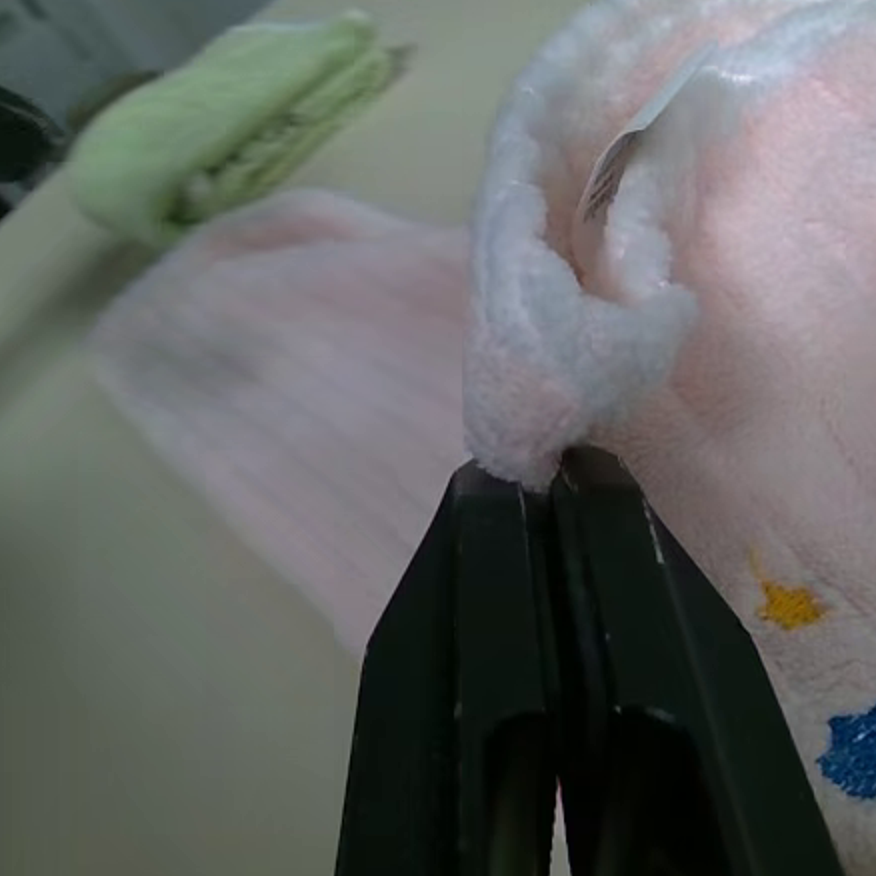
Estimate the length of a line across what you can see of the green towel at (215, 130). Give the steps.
True span: about 17.7 cm
Endpoints: (87, 213), (372, 31)
Span in pixels = sqrt((372 - 87)^2 + (213 - 31)^2) = 338 px
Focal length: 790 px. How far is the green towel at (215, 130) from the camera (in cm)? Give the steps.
Distance from the camera = focal length * true span / span in pixels = 790 * 17.7 / 338 = 41.4 cm
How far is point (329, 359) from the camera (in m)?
0.269
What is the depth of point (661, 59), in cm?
11.9
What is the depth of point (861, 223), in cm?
11.4
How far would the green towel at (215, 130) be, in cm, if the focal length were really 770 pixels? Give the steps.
Distance from the camera = focal length * true span / span in pixels = 770 * 17.7 / 338 = 40.3 cm
